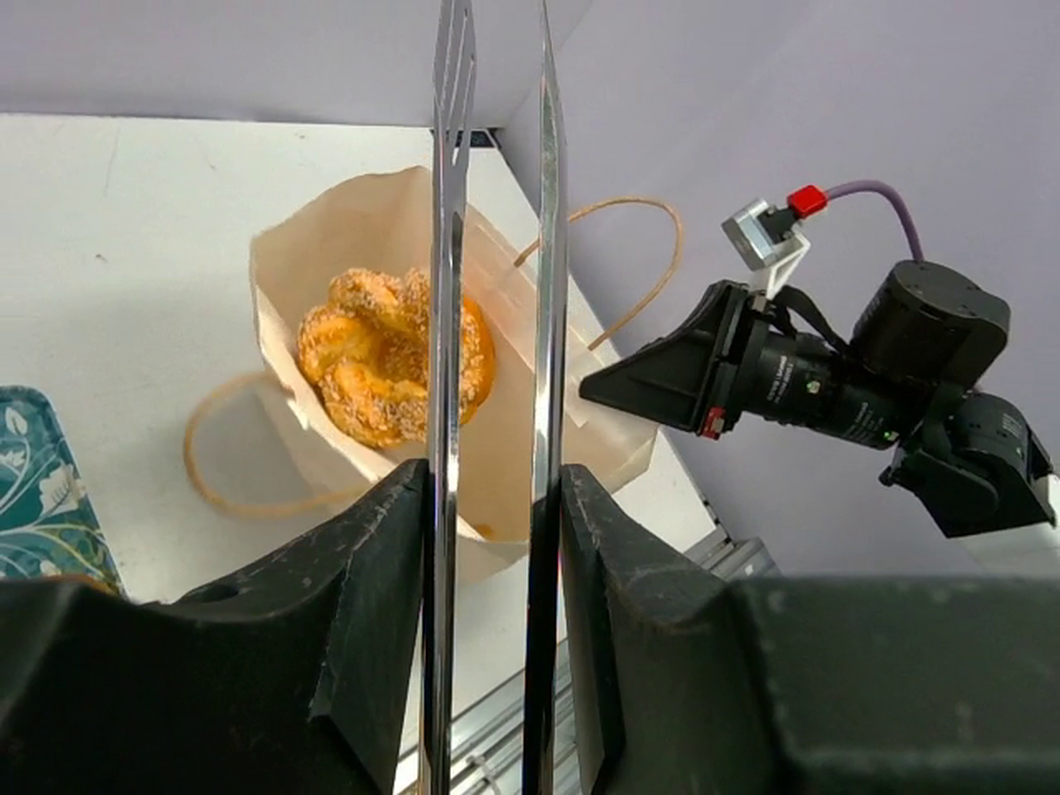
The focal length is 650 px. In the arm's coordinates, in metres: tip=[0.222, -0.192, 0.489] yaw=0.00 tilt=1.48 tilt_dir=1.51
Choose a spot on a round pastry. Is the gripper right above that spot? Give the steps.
Round pastry: at (361, 343)
Going straight down, the gripper lands at: (494, 476)
Gap right in the image ≈ 0.024 m, after correcting for the viewing angle (in raw pixels, the point is left of the landing spot)
Gap up in the image ≈ 0.194 m
Image right, in the arm's axes = (cos(yaw), sin(yaw)) = (cos(0.00), sin(0.00)) = (1.000, 0.000)
Image up, in the arm's axes = (-sin(yaw), cos(yaw)) = (0.000, 1.000)
Move = gap right * image right + gap up * image up = 0.024 * (1.000, 0.000) + 0.194 * (0.000, 1.000) = (0.024, 0.194) m
New position = tip + move = (0.222, -0.192) + (0.024, 0.194) = (0.246, 0.002) m
Length of the move = sqrt(0.024^2 + 0.194^2) = 0.195 m
Lined up (within 0.02 m)? 0.195 >= 0.02, so no
